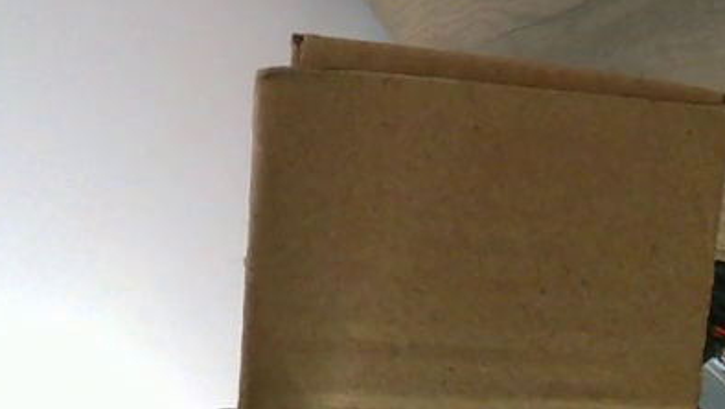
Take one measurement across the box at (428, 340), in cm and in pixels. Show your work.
True span: about 4.9 cm
Opposite edges: (243, 330), (699, 355)
Span in the image = sqrt((699 - 243)^2 + (355 - 330)^2) = 457 px
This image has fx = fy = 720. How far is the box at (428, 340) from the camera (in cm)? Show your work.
Distance from the camera = focal length * true span / span in the image = 720 * 4.9 / 457 = 7.7 cm
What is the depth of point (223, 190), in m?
0.721
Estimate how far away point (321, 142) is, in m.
0.073
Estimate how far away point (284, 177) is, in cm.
7.3
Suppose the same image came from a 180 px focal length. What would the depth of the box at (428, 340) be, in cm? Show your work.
Distance from the camera = focal length * true span / span in the image = 180 * 4.9 / 457 = 1.9 cm
